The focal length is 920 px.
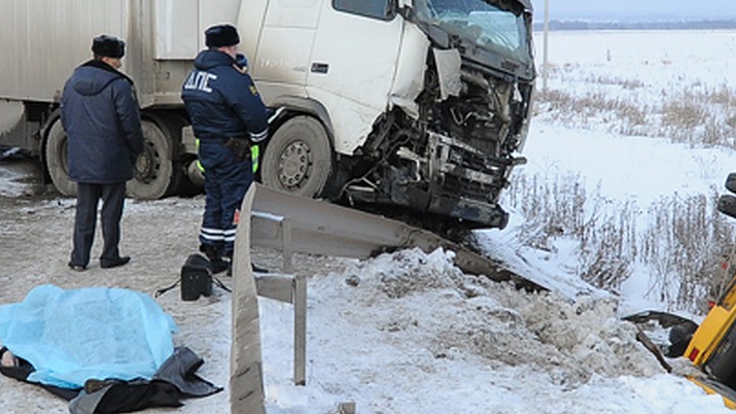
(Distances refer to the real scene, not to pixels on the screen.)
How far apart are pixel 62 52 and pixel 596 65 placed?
140 feet

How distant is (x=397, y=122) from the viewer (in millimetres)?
7669

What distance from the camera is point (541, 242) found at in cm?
1017

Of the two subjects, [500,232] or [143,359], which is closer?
[143,359]

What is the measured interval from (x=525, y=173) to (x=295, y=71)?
681cm

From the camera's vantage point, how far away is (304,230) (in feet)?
19.6

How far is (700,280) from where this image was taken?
8.69 m

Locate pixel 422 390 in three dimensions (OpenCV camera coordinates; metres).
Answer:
(0.26, 0.88, 4.42)

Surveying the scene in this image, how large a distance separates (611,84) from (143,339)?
32.5m

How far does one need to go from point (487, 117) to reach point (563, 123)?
49.8 ft

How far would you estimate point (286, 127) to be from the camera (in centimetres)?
807

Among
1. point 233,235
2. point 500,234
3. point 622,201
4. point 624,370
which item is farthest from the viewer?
point 622,201

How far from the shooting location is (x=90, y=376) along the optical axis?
4.13 m

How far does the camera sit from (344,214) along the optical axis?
6.42m

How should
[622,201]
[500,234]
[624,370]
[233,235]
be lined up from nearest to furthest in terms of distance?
[624,370] < [233,235] < [500,234] < [622,201]

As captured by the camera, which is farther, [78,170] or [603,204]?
[603,204]

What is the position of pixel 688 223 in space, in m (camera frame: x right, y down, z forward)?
(3.49, 0.19, 9.85)

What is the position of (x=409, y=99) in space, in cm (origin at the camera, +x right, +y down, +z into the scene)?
(33, -87, 740)

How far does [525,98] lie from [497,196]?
3.30 ft

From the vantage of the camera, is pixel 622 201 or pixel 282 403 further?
pixel 622 201

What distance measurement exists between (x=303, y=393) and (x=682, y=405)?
70.3 inches

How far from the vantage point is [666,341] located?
7180mm

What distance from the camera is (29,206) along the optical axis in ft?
34.7
